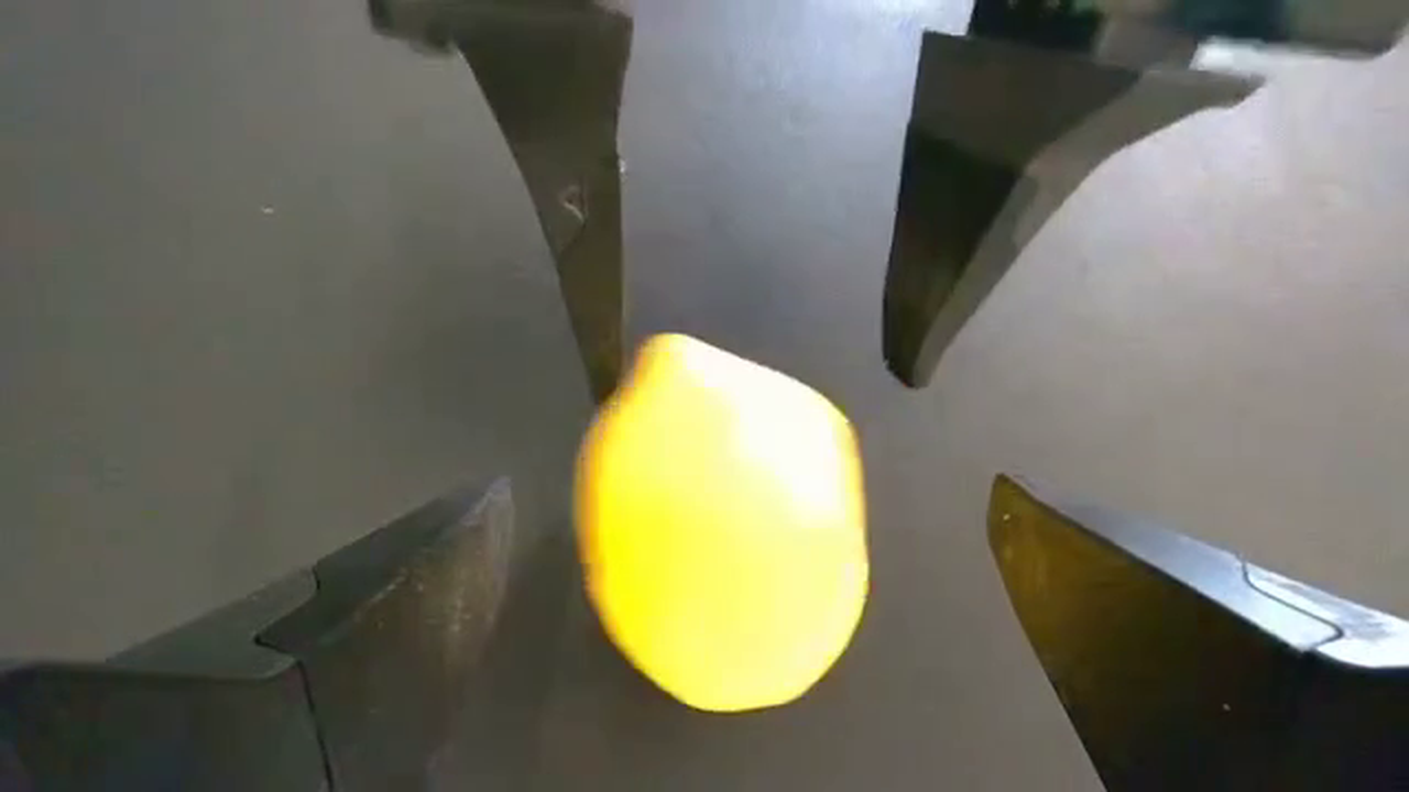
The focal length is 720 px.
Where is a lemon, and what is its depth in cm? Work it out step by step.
Location: (721, 493)
Endpoints: (709, 345), (733, 710)
Apparent size = √((733 - 709)² + (710 - 345)²) = 366 px
Physical size ≈ 6.0 cm
Depth = focal length · physical size / apparent size = 720 · 6.0 / 366 = 11.8 cm
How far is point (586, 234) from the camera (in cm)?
11.9
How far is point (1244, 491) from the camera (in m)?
0.191
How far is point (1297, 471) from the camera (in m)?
0.196
